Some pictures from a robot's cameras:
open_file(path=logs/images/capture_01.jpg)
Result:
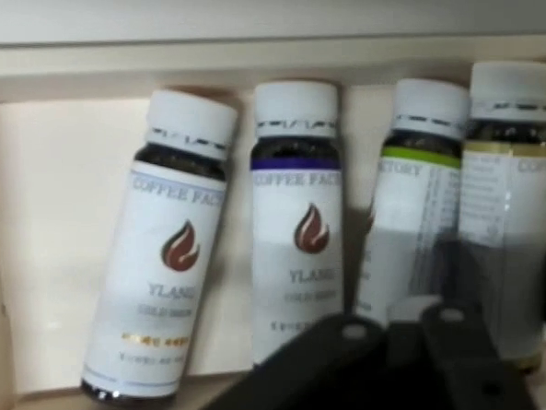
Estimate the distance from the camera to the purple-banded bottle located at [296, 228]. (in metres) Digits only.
0.174
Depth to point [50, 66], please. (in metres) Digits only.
0.169
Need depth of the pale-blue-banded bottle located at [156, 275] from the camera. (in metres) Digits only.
0.175
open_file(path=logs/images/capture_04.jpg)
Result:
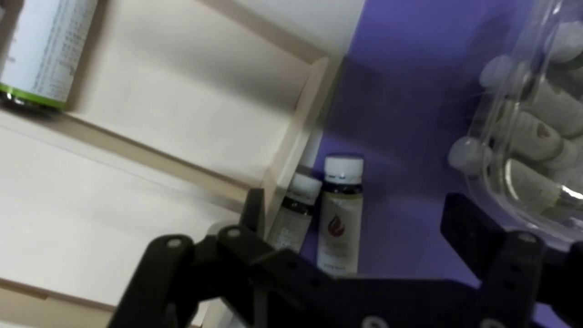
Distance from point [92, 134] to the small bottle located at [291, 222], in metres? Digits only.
0.111
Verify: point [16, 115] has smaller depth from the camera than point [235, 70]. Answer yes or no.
Yes.
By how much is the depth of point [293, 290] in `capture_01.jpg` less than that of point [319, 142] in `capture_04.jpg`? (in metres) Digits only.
0.028
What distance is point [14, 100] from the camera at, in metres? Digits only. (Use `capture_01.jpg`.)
0.187
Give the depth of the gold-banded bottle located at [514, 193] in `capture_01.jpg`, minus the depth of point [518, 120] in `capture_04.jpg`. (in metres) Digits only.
-0.057
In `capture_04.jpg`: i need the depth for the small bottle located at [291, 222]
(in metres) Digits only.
0.182
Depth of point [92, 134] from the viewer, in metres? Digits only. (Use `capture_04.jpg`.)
0.167
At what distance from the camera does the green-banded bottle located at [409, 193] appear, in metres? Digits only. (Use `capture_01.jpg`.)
0.166
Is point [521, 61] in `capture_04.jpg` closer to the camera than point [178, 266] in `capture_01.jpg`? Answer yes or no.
No.
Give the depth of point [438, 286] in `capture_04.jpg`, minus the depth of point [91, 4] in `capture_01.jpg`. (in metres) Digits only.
-0.098
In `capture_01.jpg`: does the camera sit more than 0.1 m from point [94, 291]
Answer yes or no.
Yes.
